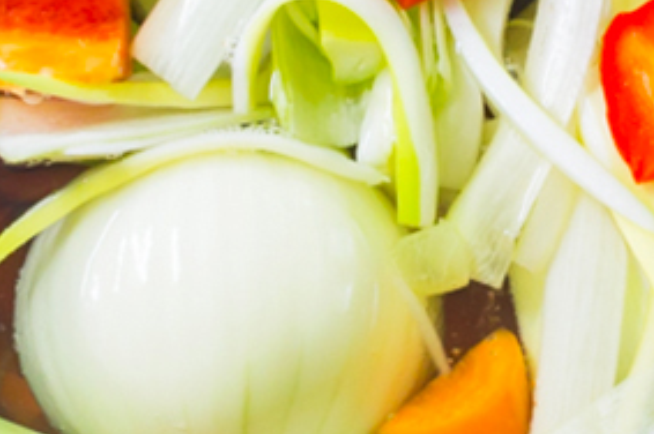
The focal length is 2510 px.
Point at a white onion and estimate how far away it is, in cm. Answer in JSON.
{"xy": [220, 322], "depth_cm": 47.5}
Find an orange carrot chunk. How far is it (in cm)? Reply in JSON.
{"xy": [465, 428], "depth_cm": 48.2}
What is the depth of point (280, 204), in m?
0.480
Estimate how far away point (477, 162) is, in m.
0.484
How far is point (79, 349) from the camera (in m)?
0.482
